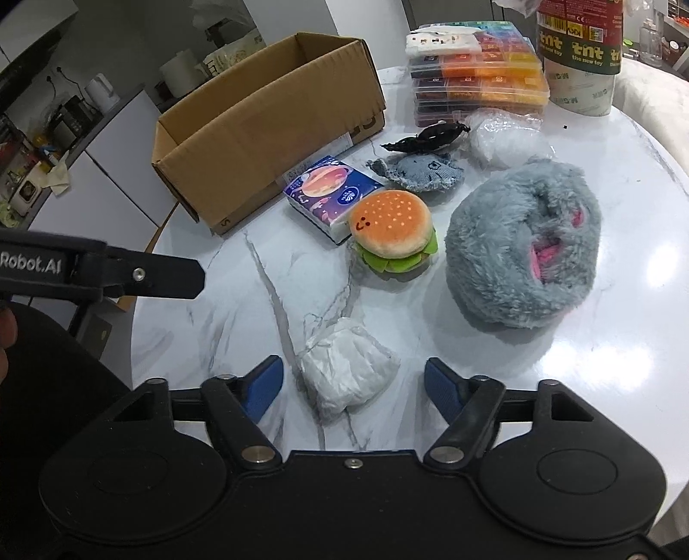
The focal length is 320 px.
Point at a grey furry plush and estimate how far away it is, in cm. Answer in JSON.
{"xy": [527, 206], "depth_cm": 12.8}
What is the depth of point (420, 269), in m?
0.199
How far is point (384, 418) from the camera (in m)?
0.159
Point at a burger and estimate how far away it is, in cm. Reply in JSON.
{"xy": [391, 224], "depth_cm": 18.2}
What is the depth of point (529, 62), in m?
0.203
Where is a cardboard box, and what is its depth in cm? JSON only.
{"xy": [228, 146], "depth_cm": 22.0}
